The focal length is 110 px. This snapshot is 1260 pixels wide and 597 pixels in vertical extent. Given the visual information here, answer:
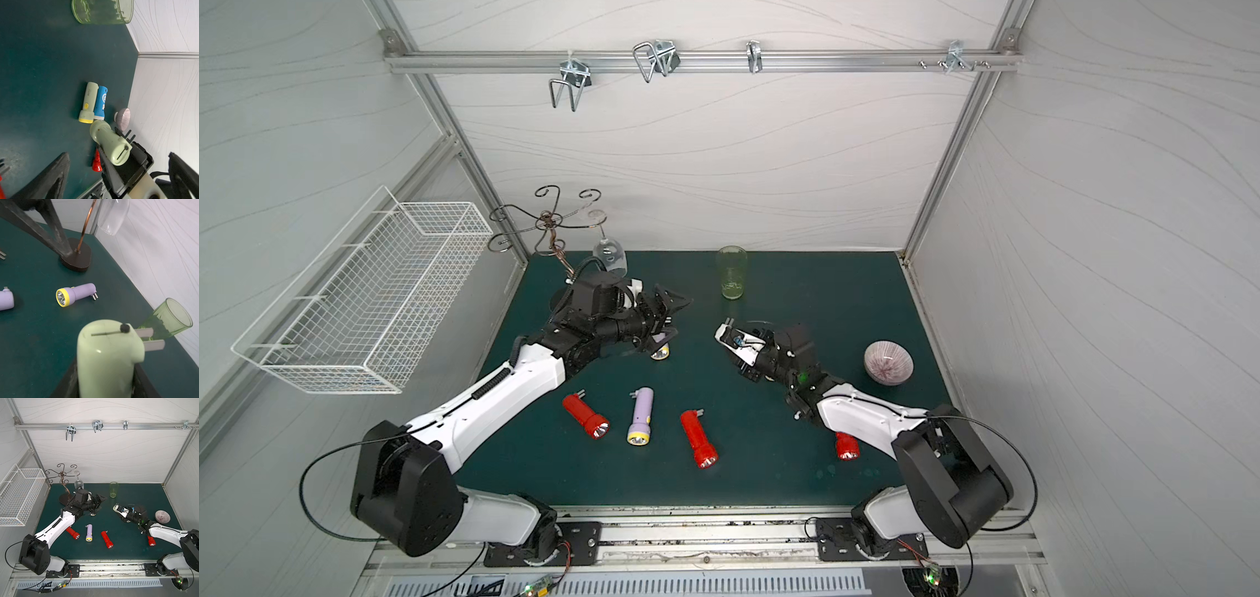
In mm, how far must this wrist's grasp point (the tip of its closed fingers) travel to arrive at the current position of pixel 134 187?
159

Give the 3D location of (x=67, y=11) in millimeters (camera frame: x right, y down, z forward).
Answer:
(-75, -202, 284)

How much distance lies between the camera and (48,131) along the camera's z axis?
303 millimetres

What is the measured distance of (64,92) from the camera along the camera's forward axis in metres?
0.318

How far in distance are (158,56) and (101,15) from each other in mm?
590

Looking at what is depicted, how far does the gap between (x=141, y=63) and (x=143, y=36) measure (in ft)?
0.677

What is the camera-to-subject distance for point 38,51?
254mm

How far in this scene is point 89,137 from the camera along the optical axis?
1.454 feet

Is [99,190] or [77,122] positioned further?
[99,190]

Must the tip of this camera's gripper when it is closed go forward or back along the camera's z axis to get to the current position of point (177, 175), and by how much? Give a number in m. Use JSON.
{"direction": "back", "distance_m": 0.021}

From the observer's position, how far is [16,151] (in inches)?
10.13

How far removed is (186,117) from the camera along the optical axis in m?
0.564

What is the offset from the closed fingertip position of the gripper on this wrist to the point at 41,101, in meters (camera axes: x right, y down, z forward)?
(-0.144, -0.044, 0.181)

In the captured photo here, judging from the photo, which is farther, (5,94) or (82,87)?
(82,87)

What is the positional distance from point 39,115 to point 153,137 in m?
0.623

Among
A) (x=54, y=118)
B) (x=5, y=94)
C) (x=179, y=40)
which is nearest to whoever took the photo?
(x=5, y=94)

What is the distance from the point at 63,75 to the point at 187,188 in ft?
0.997

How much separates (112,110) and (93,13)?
384 millimetres

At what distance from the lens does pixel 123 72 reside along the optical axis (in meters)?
0.585

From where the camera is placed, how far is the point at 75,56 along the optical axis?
1.068 ft

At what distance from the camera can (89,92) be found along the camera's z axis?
0.361 meters

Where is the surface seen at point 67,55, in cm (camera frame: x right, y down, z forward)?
(-8.0, -10.7, 30.6)

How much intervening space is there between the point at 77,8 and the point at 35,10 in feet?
0.322

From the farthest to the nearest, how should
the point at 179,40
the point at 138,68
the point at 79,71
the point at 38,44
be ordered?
1. the point at 138,68
2. the point at 179,40
3. the point at 79,71
4. the point at 38,44

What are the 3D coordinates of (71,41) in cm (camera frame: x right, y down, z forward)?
(-7.1, -14.3, 30.8)

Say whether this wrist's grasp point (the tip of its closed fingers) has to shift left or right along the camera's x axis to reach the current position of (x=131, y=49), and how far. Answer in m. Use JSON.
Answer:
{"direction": "right", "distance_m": 0.169}

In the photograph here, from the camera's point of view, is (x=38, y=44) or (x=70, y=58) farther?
(x=70, y=58)
